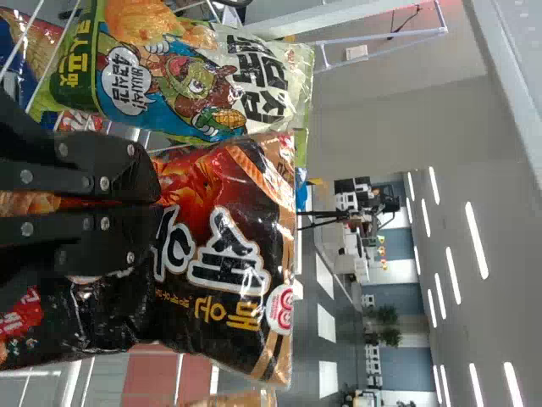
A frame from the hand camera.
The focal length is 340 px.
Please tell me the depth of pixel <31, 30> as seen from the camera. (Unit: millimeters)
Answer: 289
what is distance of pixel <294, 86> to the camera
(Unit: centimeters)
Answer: 31.6
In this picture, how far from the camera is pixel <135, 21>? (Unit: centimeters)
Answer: 27.8
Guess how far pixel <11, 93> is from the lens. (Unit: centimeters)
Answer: 26.3
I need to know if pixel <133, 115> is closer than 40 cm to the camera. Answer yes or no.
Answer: yes
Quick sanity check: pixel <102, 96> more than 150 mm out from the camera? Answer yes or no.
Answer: yes
